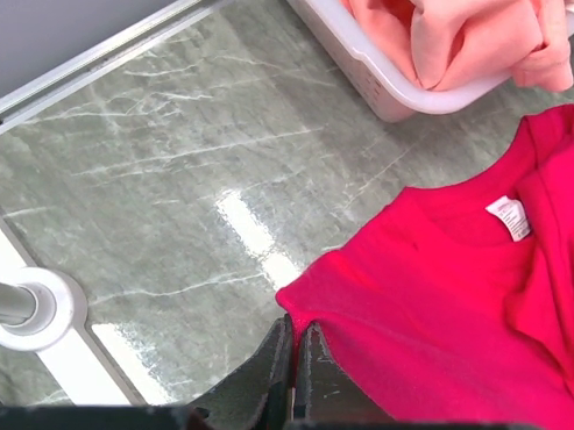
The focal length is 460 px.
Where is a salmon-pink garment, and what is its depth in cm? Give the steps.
Location: (445, 42)
Edge pixels: (374, 43), (568, 43)
Span in pixels = 568 - 374 = 194 px
True span ~ 11.2 cm
Depth = focal length * true span / span in pixels = 460 * 11.2 / 194 = 26.6 cm
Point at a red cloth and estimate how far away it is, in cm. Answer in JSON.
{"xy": [455, 323], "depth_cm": 35.3}
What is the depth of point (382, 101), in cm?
34.4
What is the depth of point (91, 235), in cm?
33.7
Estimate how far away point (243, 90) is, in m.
0.37
